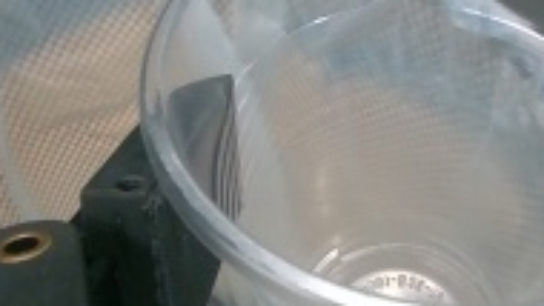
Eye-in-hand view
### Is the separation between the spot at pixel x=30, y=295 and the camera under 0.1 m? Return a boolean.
true

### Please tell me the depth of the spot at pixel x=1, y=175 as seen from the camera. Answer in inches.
9.6 in

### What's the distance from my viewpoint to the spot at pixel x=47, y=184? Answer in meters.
0.259 m

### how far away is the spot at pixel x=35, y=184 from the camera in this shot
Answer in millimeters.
256 mm

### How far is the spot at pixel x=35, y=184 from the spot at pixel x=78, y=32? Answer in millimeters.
68 mm

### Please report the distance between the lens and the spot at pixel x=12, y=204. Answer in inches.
10.0 in

